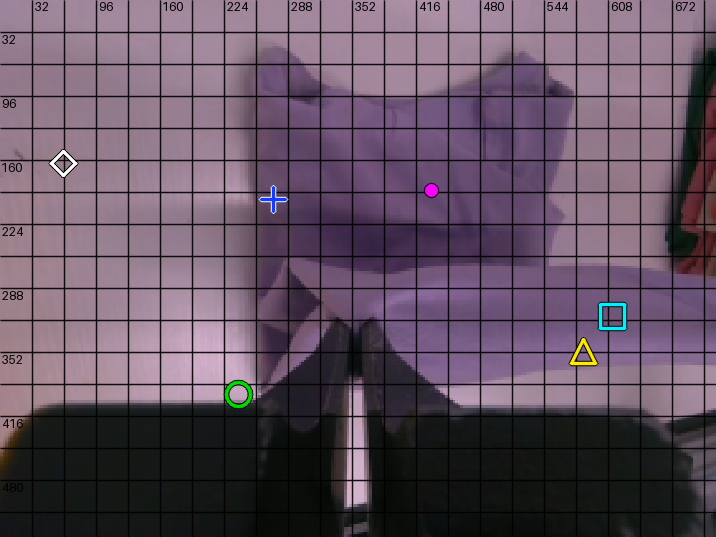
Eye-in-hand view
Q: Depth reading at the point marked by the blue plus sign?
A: 27.7 cm
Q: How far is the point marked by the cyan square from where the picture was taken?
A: 24.1 cm
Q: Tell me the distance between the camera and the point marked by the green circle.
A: 30.4 cm
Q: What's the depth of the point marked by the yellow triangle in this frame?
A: 23.8 cm
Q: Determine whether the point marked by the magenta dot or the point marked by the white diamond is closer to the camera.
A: The point marked by the white diamond
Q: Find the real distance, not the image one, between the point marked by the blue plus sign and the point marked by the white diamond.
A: 11.6 cm
